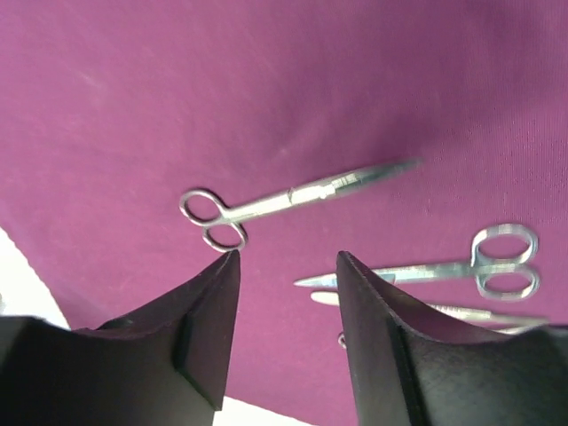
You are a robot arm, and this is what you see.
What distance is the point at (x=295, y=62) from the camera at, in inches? 5.5 inches.
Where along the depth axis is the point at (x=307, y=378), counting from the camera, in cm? 31.5 centimetres.
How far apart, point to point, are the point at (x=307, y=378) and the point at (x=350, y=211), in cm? 20.1 centimetres.
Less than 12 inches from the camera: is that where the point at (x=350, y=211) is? Yes.
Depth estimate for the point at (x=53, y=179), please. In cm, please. 22.6 centimetres.
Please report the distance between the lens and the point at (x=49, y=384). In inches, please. 1.5 inches.
